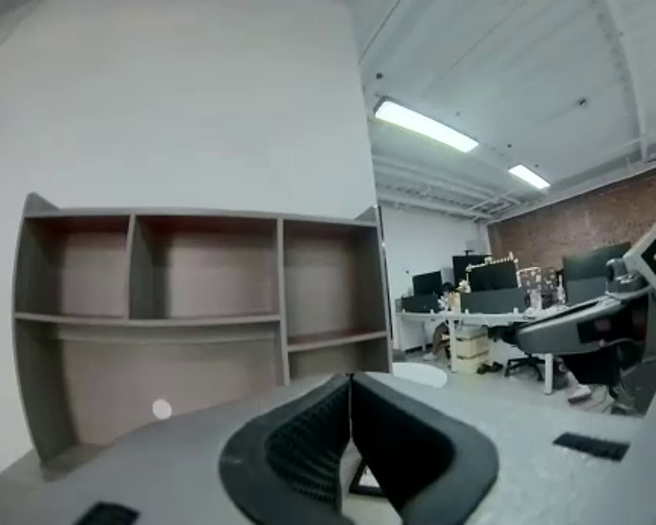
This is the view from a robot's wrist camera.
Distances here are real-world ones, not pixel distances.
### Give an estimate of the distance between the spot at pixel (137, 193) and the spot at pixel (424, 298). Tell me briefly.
Best guess: 3414 millimetres.

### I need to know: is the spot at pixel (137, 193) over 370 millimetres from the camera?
yes

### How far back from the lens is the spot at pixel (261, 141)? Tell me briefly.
Looks like 649 millimetres.

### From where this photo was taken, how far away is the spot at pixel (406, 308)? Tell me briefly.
It's 3611 millimetres away.

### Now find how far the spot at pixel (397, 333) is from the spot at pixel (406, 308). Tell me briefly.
537 millimetres

